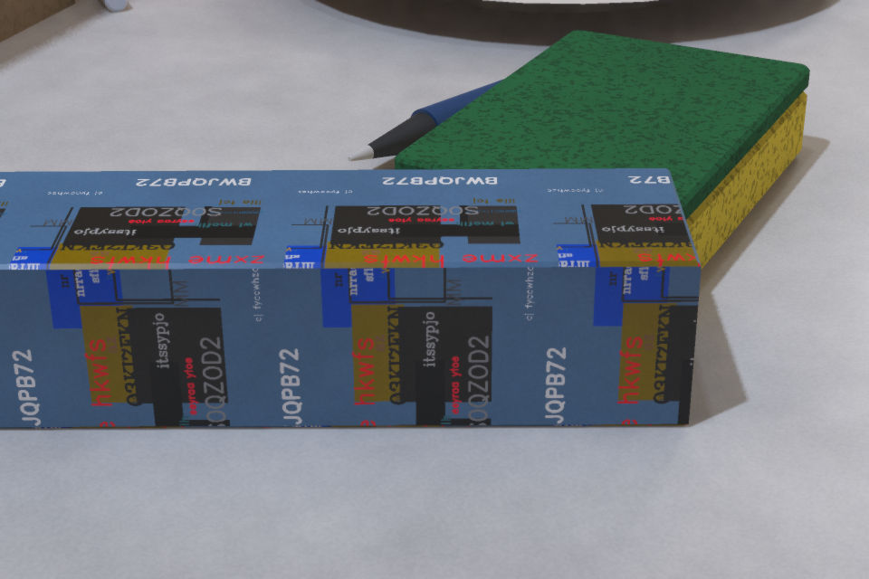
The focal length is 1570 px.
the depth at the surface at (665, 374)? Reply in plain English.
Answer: From where the picture was taken, the surface at (665, 374) is about 297mm away.
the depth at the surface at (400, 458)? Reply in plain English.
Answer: From where the picture was taken, the surface at (400, 458) is about 294mm away.
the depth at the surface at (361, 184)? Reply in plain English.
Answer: From where the picture was taken, the surface at (361, 184) is about 319mm away.
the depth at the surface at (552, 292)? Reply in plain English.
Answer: From where the picture was taken, the surface at (552, 292) is about 289mm away.
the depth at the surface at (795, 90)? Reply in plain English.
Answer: From where the picture was taken, the surface at (795, 90) is about 401mm away.
